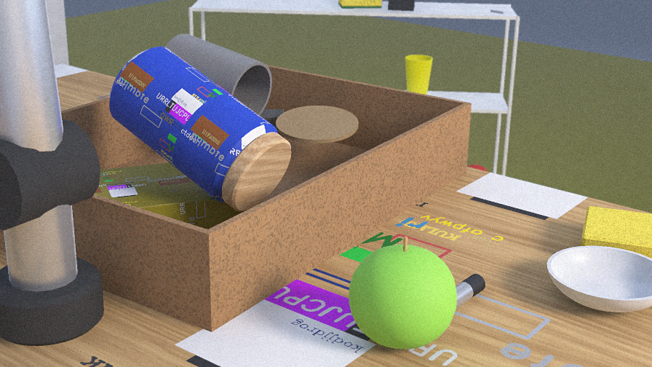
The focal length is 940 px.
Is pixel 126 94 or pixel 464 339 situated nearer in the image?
pixel 464 339

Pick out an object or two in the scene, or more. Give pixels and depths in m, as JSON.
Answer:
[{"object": "jar", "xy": [199, 128], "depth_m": 0.756}, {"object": "coaster", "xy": [316, 124], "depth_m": 0.963}, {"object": "bowl", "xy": [603, 277], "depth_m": 0.738}]

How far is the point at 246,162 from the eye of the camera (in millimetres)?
742

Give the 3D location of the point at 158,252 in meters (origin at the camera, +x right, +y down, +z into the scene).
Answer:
(-0.119, 0.049, 0.665)

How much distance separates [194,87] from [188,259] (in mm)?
182

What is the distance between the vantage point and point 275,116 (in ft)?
3.243

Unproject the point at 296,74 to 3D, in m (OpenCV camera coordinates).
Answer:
(-0.033, -0.121, 1.049)

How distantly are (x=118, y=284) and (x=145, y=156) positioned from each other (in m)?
0.308

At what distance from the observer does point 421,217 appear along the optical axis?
2.813ft

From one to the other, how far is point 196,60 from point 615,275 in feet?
1.419

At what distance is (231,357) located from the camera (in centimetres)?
62.8

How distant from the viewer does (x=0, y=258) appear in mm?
762

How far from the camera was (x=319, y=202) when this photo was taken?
29.13 inches

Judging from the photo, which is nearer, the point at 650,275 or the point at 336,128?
the point at 650,275

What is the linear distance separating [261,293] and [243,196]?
0.098 metres

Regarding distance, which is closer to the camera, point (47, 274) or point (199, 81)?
point (47, 274)

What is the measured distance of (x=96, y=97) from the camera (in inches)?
47.64

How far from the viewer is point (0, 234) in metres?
0.770
